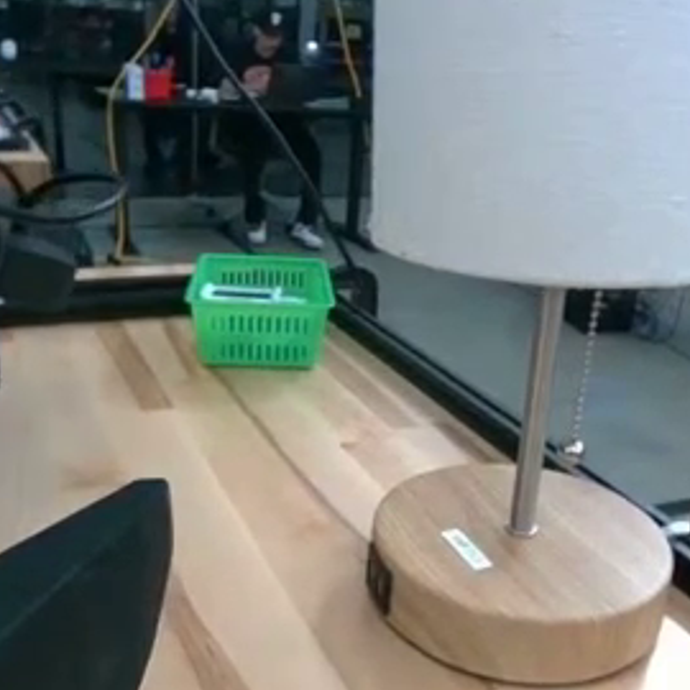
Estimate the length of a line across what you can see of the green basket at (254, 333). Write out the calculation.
Actual size ~ 10.3 cm
Edges: (192, 311), (328, 311)
Size in the image = 328 - 192 = 136 px
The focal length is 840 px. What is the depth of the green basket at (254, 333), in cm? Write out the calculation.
Depth = focal length * actual size / size in the image = 840 * 10.3 / 136 = 63.6 cm
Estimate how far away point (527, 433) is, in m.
0.38
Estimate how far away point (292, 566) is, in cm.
41.3
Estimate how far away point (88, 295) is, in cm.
75.7
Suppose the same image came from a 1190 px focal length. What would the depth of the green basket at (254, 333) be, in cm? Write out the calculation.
Depth = focal length * actual size / size in the image = 1190 * 10.3 / 136 = 90.1 cm
